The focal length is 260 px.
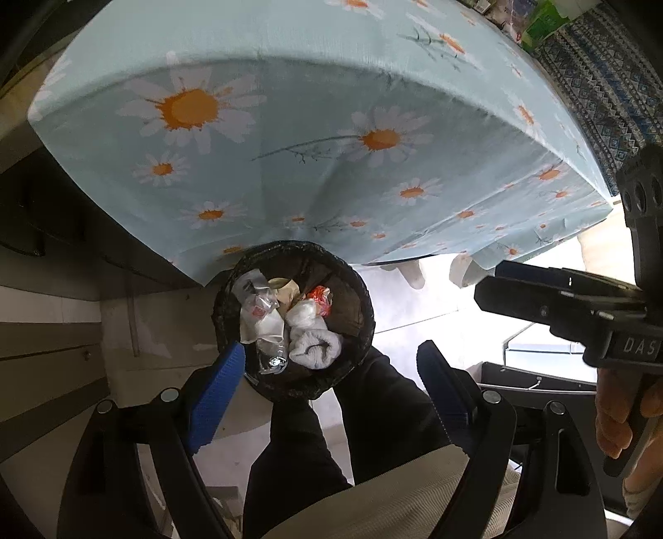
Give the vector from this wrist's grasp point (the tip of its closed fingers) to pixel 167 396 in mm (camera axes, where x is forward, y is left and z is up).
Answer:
(-62, 58, -7)

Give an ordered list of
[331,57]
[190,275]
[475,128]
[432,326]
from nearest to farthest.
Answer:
[331,57]
[475,128]
[190,275]
[432,326]

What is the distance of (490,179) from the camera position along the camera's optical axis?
0.637ft

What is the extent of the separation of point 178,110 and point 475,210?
1.075 ft

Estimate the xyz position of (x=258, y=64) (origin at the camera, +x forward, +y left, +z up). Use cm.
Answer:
(6.6, 2.7, 7.8)

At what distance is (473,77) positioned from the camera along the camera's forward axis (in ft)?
0.33

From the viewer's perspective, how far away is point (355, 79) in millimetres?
83

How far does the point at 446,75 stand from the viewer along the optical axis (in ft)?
0.29

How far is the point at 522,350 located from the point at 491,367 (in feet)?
0.83

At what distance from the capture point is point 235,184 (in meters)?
0.16

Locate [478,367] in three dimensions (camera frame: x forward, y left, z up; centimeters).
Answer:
(116.9, -79.3, -48.9)

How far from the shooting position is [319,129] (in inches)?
4.65

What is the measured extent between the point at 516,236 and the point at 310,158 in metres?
0.64

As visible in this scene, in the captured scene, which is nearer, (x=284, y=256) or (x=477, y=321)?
(x=284, y=256)

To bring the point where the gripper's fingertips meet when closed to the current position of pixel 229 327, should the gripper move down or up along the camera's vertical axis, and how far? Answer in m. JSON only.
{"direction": "down", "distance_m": 0.042}

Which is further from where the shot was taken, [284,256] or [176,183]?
[284,256]

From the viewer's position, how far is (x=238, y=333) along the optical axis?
39.8 cm

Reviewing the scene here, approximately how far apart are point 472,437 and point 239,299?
0.40m

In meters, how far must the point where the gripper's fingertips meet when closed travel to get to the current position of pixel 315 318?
0.33

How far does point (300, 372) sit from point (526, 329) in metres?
1.55

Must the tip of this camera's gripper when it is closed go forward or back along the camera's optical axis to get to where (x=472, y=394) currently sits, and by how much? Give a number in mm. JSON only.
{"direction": "back", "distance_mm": 57}

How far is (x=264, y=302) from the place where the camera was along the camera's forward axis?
41.8cm

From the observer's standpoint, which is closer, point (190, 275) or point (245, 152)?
point (245, 152)

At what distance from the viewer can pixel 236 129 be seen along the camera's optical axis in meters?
0.10

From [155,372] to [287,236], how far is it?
771 mm

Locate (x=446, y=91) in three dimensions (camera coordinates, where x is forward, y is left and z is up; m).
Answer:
(0.090, -0.055, 0.089)

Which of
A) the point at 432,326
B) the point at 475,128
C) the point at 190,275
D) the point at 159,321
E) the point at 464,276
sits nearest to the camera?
the point at 475,128
